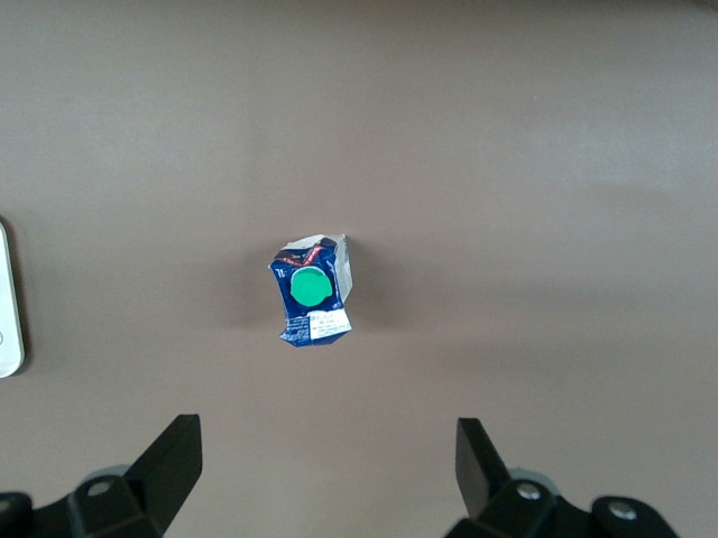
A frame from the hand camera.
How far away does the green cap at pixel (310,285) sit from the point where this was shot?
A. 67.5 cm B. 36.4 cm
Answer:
B
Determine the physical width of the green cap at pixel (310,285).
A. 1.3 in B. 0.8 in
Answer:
A
